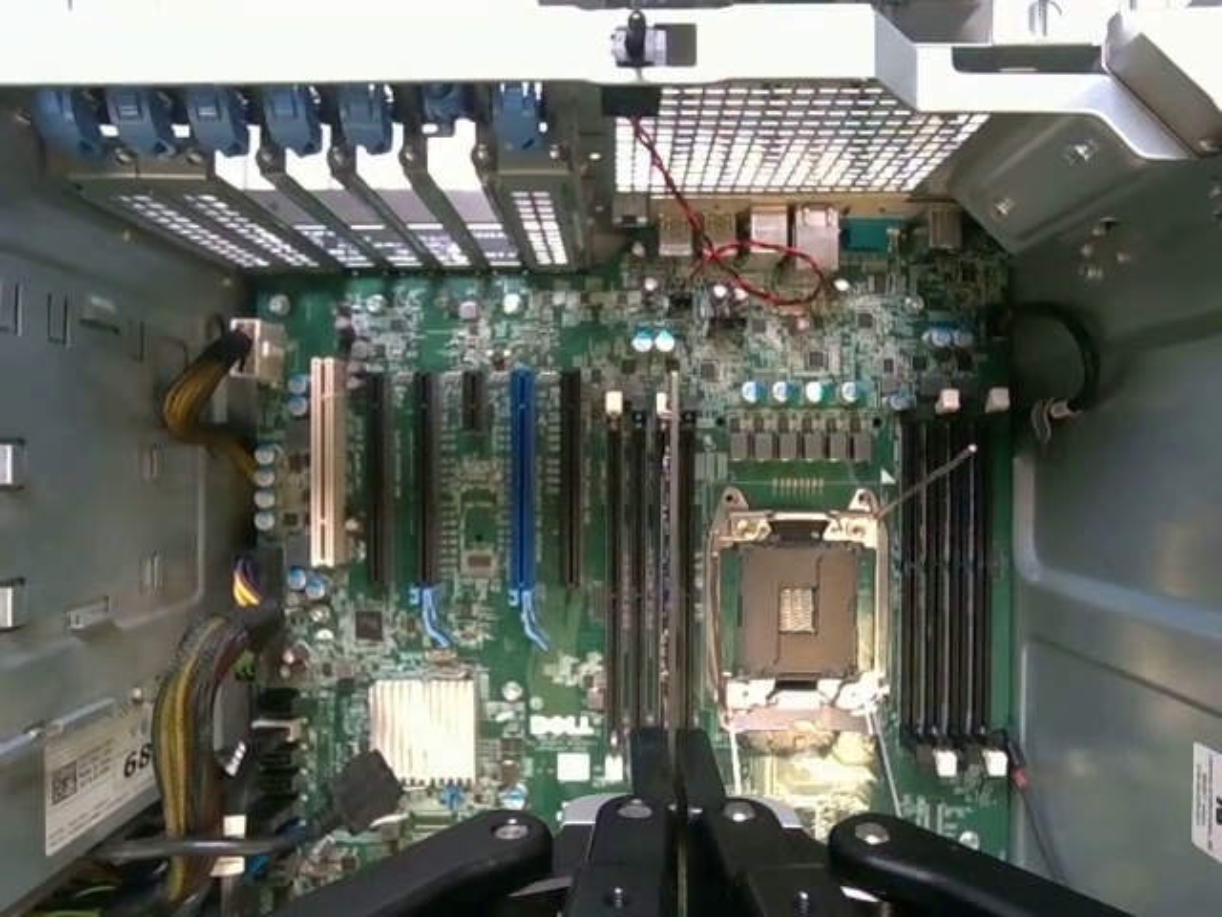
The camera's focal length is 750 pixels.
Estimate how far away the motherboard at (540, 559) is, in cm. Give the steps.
Actual size ≈ 30.6 cm
Edges: (286, 575), (1006, 531)
Apparent size = √((1006 − 286)² + (575 − 531)²) = 721 px
Distance = focal length × actual size ÷ apparent size = 750 × 30.6 ÷ 721 = 31.8 cm
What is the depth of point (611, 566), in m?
0.319
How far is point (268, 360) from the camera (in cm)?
30.6
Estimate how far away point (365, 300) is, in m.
0.323
